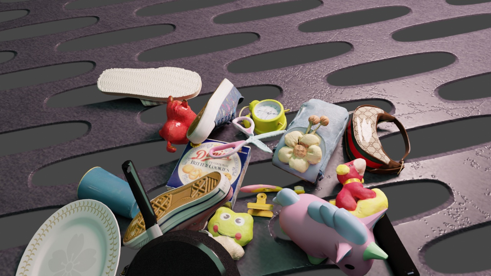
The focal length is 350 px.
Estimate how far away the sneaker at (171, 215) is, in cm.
66.6
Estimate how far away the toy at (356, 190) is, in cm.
69.6
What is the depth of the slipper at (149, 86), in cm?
93.3
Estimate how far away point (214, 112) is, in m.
0.784
